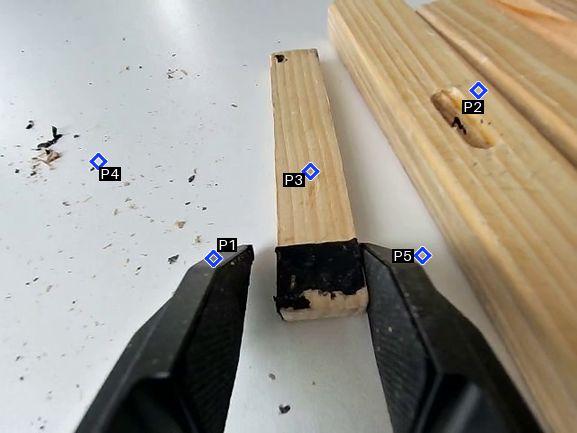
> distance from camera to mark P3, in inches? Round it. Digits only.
4
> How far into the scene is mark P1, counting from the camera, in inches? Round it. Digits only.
3
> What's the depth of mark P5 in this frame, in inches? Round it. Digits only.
4
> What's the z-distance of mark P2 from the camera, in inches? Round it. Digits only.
5
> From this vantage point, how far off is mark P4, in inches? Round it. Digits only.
5
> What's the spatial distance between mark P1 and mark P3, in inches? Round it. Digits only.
2
